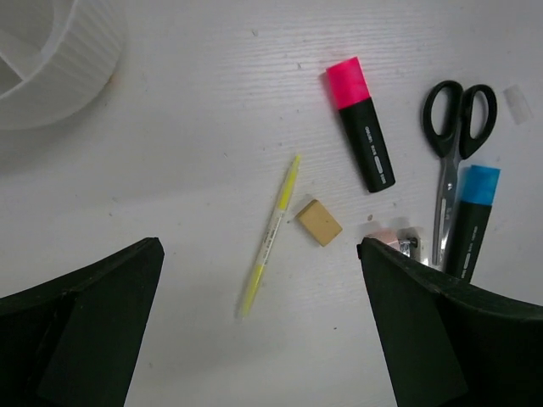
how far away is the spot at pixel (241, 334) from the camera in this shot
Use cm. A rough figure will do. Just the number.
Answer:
28
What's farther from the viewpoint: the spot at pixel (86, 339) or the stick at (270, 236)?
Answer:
stick at (270, 236)
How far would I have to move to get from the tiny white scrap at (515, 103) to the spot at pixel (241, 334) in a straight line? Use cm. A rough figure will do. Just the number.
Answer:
31
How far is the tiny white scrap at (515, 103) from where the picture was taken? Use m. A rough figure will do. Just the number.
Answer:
0.29
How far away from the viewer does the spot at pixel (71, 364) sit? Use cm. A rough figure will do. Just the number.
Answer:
8
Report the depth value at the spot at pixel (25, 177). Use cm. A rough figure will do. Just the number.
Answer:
24
